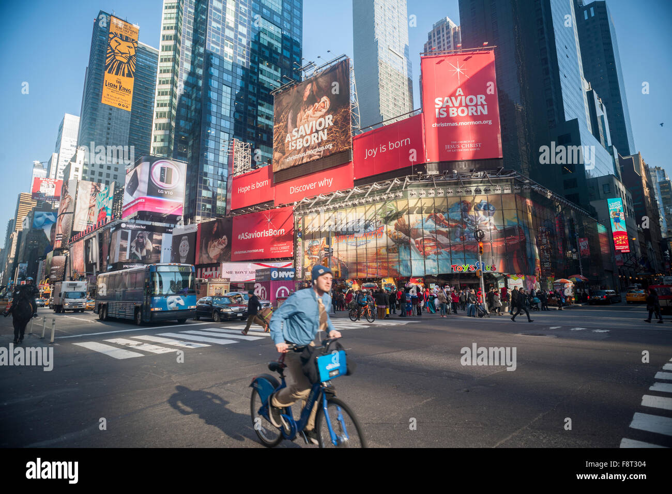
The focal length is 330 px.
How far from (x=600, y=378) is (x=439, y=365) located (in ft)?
9.16

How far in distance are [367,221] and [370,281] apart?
7.32m

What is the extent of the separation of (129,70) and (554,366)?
105 feet

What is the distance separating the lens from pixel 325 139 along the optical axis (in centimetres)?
3994

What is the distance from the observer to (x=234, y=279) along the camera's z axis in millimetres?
53281

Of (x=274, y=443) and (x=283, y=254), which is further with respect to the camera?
(x=283, y=254)

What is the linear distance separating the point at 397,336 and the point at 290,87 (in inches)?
1668

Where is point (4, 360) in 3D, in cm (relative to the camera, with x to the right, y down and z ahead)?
(-892, 306, 883)

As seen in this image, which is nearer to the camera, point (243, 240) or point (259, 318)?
point (259, 318)

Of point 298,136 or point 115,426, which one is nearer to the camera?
point 115,426

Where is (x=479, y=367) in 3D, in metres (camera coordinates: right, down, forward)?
(3.03, 2.55, 6.91)

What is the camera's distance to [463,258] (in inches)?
1374

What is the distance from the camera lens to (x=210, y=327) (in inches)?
642

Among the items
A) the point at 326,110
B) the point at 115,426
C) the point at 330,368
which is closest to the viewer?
the point at 330,368

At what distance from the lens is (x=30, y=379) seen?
6820mm

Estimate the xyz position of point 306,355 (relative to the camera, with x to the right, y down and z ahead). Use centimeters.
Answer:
(-29, 104, 315)

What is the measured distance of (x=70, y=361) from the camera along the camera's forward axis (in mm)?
8484

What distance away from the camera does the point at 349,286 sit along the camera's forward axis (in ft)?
128

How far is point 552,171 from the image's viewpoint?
77.1 metres

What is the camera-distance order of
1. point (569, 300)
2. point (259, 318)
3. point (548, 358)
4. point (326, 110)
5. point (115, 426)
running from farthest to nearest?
point (326, 110) → point (569, 300) → point (259, 318) → point (548, 358) → point (115, 426)

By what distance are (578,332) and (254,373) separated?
11335 millimetres

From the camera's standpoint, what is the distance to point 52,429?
4.19 metres

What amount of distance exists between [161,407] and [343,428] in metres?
3.37
